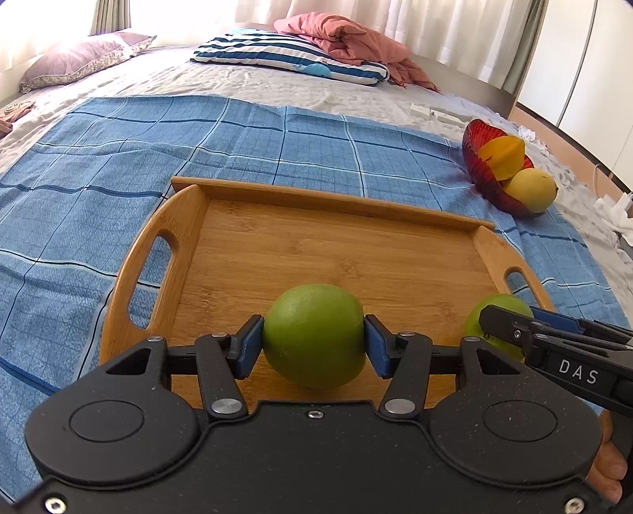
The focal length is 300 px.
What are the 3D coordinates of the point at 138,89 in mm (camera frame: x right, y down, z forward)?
(-449, -407, 568)

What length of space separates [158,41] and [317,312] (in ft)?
5.628

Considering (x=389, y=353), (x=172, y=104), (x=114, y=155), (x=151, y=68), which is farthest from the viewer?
(x=151, y=68)

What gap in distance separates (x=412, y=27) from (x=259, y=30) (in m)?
0.808

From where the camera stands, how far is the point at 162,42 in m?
1.122

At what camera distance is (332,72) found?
0.858 meters

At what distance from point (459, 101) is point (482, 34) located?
590 mm

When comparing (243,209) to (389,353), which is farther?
(243,209)

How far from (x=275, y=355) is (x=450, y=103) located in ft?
4.159

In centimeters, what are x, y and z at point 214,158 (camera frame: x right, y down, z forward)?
(-12.5, -11.2, 33.9)

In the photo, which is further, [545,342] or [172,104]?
[172,104]

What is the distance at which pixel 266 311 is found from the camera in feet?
0.667

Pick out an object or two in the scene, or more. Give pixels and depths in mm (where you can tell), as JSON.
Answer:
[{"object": "green fruit", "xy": [313, 334], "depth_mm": 125}, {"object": "wooden tray", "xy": [316, 245], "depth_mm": 261}, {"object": "pink blanket", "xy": [348, 40], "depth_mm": 829}, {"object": "bowl", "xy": [474, 157], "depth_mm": 423}, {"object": "striped pillow", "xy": [285, 55], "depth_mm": 836}, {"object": "purple pillow", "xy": [79, 59]}]

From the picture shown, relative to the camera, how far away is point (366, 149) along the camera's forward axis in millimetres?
447

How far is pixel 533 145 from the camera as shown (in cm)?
96.4

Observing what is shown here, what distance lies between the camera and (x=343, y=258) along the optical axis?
25.5cm

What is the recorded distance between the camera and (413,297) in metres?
0.239

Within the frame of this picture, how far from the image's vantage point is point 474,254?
0.301 m
